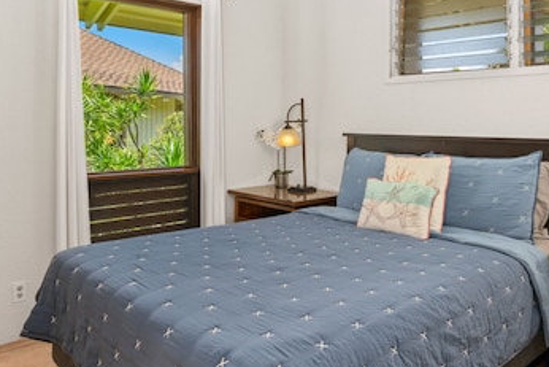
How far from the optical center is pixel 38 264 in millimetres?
3235

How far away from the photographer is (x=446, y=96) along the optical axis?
313cm

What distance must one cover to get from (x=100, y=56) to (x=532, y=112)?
108 inches

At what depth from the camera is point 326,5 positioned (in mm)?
3884

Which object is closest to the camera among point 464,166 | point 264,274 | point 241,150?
point 264,274

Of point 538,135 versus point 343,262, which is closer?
point 343,262

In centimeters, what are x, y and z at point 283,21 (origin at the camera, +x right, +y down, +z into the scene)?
(8, -137, 423)

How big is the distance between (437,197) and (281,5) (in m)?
2.42

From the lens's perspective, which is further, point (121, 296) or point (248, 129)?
point (248, 129)

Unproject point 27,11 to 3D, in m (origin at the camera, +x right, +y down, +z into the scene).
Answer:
(-1.42, -1.00, 3.05)

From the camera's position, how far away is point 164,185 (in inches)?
148

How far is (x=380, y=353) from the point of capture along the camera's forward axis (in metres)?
1.48

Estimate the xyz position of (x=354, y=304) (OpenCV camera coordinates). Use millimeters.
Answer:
(262, 382, 1653)

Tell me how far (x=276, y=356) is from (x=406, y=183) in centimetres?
158

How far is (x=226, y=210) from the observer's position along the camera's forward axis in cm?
394

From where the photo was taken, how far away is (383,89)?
11.6 feet

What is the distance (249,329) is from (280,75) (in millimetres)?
3066

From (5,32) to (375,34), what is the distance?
7.57 ft

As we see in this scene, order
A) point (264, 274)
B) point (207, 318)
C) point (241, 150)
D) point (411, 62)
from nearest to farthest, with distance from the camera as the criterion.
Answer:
point (207, 318)
point (264, 274)
point (411, 62)
point (241, 150)

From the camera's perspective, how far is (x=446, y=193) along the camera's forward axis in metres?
2.67

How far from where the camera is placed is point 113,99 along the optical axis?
356 centimetres

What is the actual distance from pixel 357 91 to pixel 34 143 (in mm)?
2137
